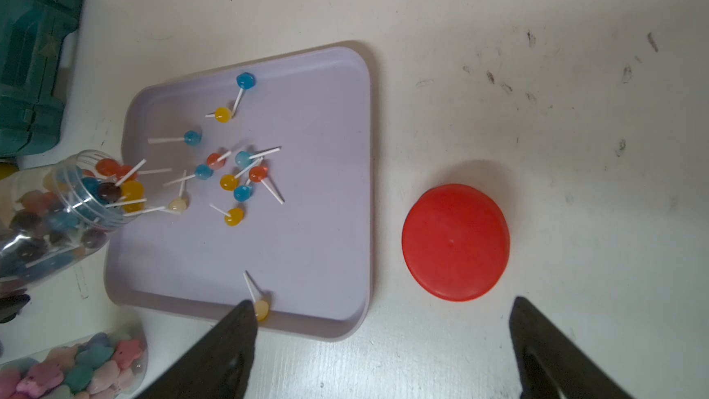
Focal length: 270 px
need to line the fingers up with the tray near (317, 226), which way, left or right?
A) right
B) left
B
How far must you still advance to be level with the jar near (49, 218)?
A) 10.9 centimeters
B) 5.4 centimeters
A
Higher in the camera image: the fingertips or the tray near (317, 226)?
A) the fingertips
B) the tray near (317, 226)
B
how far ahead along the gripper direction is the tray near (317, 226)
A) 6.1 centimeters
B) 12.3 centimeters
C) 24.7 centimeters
B
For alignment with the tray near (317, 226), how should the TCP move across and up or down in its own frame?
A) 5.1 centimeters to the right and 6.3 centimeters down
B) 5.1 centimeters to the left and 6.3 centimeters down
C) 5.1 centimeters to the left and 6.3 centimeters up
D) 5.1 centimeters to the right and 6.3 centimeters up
B
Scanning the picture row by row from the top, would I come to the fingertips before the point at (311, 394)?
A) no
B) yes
B
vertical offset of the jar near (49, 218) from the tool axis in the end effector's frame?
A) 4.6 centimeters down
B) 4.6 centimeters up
A
